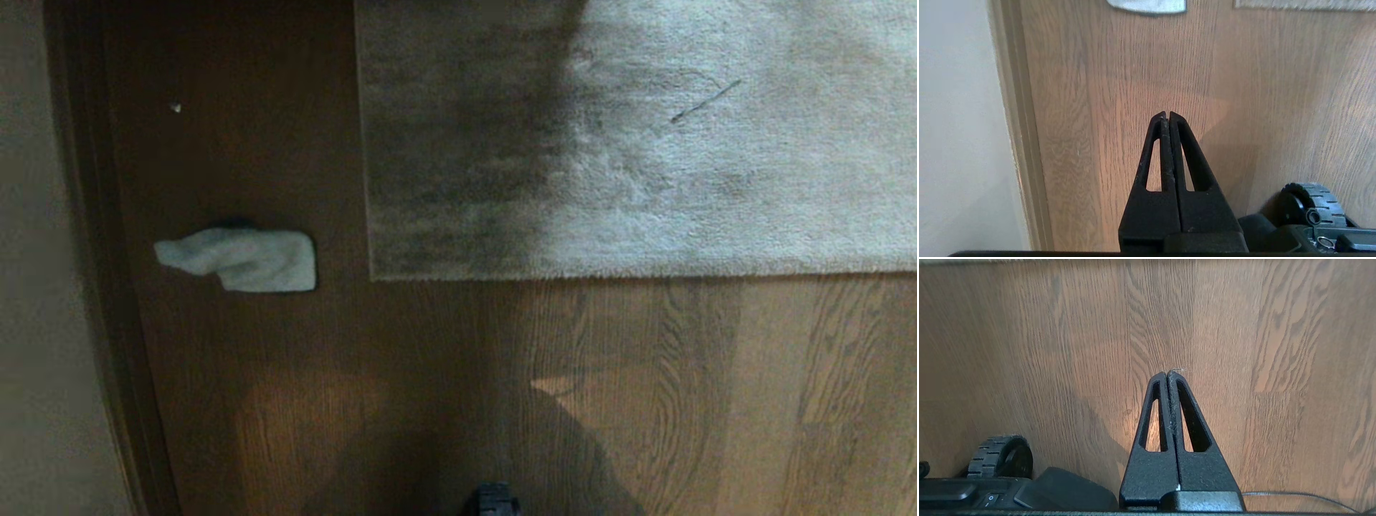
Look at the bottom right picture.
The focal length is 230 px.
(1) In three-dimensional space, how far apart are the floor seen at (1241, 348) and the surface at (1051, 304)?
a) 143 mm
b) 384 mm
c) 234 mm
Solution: b)
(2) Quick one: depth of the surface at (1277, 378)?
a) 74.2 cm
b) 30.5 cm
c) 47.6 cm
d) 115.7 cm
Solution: c)
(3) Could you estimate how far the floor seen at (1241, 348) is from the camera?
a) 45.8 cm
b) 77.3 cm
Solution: a)
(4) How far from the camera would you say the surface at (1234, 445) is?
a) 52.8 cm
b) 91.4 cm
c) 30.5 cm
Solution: a)
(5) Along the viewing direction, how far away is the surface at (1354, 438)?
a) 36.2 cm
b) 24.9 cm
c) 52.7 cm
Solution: c)
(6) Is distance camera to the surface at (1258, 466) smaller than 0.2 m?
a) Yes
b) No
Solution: b)
